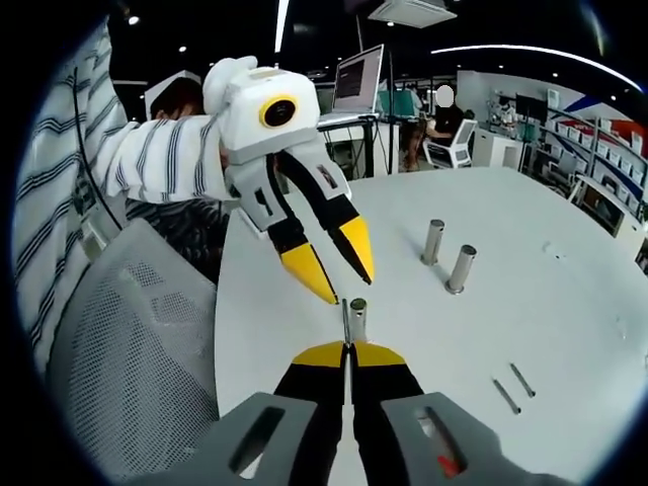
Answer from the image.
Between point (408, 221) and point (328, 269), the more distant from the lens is point (408, 221).
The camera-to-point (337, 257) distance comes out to 12.4 inches.
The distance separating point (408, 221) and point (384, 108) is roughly 68.5 inches.
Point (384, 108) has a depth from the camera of 63.3 inches.
